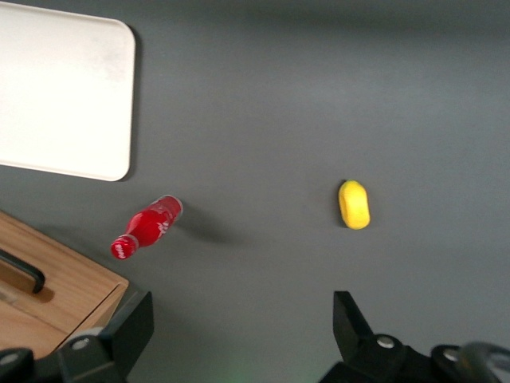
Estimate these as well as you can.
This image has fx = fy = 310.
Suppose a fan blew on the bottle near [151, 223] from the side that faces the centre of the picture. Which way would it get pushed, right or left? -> Left
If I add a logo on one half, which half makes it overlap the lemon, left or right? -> Right
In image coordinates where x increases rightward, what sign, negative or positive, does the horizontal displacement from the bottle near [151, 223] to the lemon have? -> Positive
